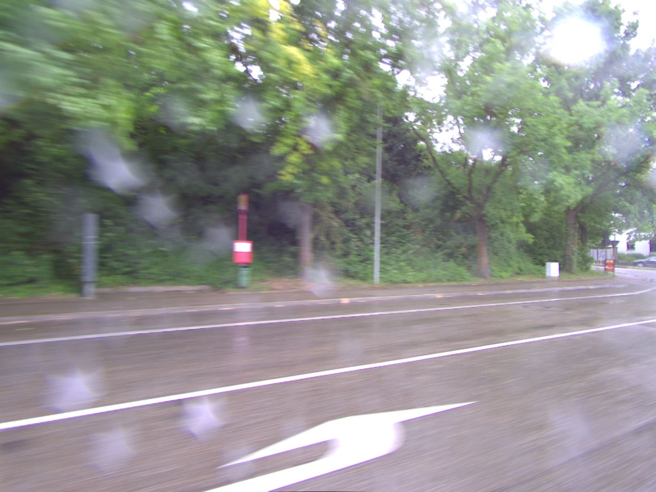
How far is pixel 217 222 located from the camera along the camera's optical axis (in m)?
19.4

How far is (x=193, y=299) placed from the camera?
37.5 ft

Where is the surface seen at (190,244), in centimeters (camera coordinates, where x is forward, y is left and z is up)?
(1717, 590, 7)

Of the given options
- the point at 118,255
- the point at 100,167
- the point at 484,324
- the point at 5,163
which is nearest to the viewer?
the point at 484,324

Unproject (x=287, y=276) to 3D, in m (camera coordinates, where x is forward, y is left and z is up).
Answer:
(15.76, 1.59, -1.17)

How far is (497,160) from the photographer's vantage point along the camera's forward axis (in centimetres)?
2357

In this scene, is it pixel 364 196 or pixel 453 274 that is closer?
pixel 453 274

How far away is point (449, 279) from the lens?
19996 mm

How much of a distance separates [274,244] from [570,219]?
2195cm

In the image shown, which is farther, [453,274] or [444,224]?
[444,224]

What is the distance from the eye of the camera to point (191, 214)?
57.3 feet

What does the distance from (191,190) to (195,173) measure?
0.91m

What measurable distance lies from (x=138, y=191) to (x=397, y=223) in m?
13.6

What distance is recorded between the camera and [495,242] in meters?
25.1

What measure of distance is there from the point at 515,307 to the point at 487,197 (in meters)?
11.1

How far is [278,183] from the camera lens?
14849 mm

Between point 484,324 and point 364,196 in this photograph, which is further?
point 364,196

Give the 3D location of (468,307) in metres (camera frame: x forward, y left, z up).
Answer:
(10.68, -3.70, -1.55)

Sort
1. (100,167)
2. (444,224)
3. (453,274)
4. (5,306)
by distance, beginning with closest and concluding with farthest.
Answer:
(5,306), (100,167), (453,274), (444,224)

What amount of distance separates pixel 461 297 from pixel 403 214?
438 inches

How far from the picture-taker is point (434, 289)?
15589mm

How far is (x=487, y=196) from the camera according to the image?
2071 cm

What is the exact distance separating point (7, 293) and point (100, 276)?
262 centimetres
